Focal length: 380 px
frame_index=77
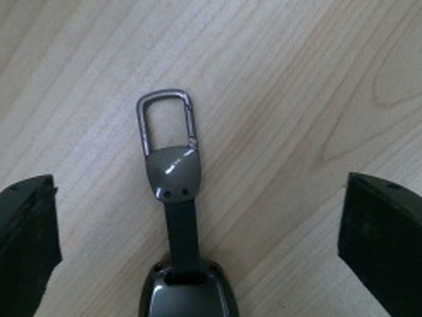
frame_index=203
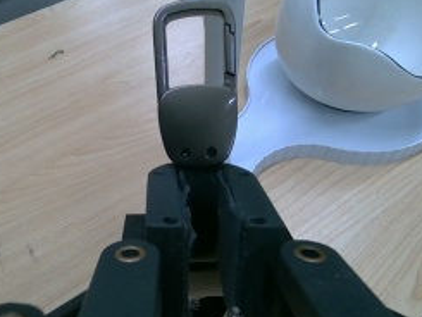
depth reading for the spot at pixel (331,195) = 29 cm
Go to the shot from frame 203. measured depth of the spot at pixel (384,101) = 28 cm
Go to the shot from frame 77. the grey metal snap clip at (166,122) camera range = 15 cm
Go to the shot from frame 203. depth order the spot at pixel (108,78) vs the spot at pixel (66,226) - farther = the spot at pixel (108,78)
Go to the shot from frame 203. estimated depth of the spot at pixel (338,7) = 34 cm
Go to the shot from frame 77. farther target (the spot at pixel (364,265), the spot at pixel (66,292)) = the spot at pixel (66,292)
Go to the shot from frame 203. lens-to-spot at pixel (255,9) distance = 45 cm
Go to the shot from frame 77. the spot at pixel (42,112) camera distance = 15 cm
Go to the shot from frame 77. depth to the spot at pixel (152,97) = 14 cm
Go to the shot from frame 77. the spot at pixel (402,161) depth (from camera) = 15 cm
